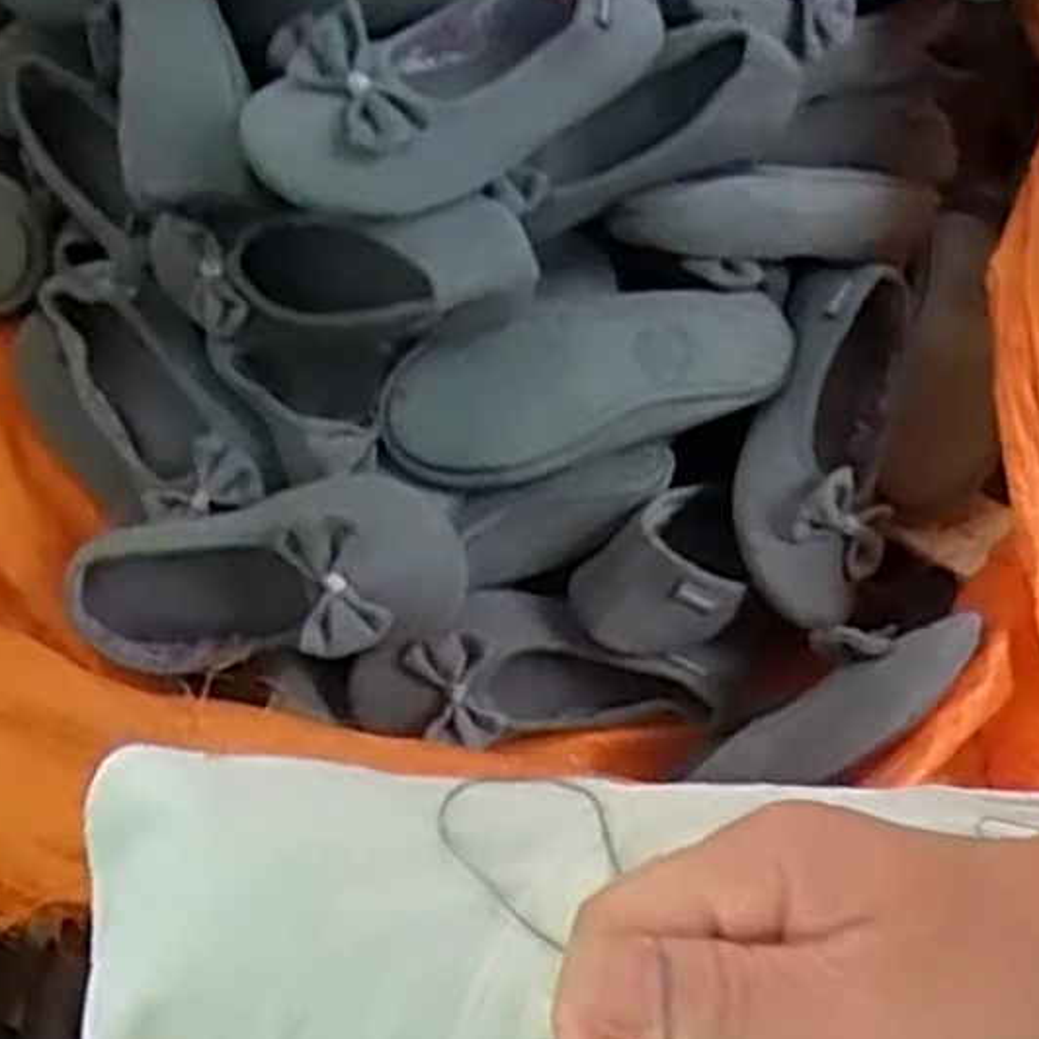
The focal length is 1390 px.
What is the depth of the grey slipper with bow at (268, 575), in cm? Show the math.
Edges: (79, 633), (458, 536)
Actual size across the view ≈ 22.5 cm
Size in the image = √((458 - 79)² + (633 - 536)²) = 391 px
Distance = focal length · actual size / size in the image = 1390 · 22.5 / 391 = 80.0 cm
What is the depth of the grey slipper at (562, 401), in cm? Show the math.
Edges: (381, 436), (781, 310)
Actual size across the view ≈ 25.1 cm
Size in the image = √((781 - 381)² + (436 - 310)²) = 419 px
Distance = focal length · actual size / size in the image = 1390 · 25.1 / 419 = 83.3 cm
